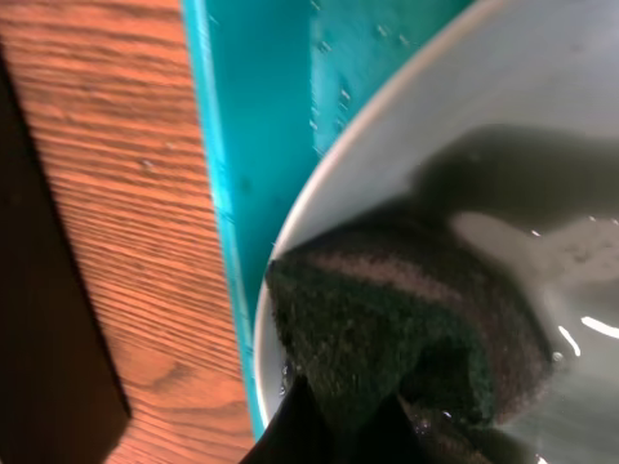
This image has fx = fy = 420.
Input: Which has more distance from the camera: the surface at 92,340 or the surface at 419,179?
Output: The surface at 92,340.
Input: Check whether the distance from the camera to the surface at 27,139 exceeds 30 centimeters.
Output: No.
Input: What is the true 3D distance from the surface at 324,236 to the surface at 481,107?
Output: Approx. 3.4 centimeters.
Input: Along the viewing direction, how far away is the surface at 406,261?
Output: Approx. 7.0 centimeters.
Input: Please tell me the depth of the surface at 561,108 as seen from the camera.
Output: Approx. 5.9 centimeters.
Input: From where this photo was taken, how far away is the surface at 481,107?
Output: Approx. 6.3 centimeters.
Input: Checking: how far is the surface at 324,236 from my camera right now?
Output: Approx. 7.5 centimeters.
